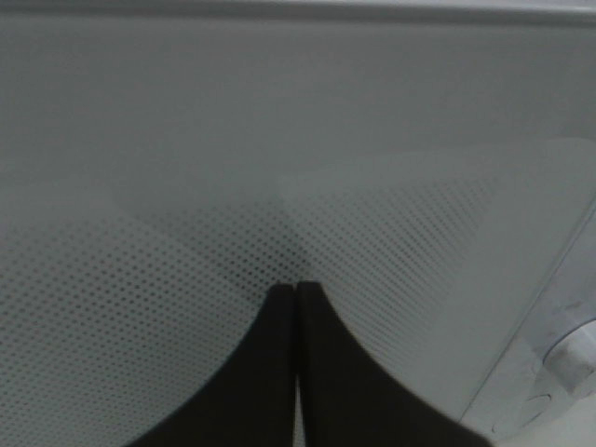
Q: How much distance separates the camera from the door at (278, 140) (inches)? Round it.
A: Somewhere near 4in.
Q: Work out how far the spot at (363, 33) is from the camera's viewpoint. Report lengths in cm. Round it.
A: The camera is 10cm from the spot at (363, 33).
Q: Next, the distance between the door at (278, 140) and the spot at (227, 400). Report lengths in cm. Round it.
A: Somewhere around 5cm.
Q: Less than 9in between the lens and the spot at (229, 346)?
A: yes
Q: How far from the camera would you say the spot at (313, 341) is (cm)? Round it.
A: The depth is 9cm.
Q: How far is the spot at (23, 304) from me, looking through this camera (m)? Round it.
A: It's about 0.10m away.
